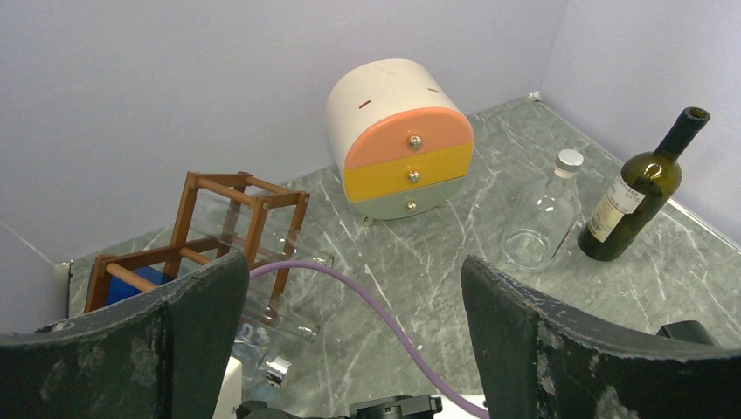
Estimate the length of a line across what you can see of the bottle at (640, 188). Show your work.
Actual span ≈ 28.6 cm
Endpoints: (586, 253), (705, 111)
Span in pixels = √((705 − 586)² + (253 − 111)²) = 185 px
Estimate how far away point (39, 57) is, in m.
0.51
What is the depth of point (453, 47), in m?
0.79
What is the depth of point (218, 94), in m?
0.65
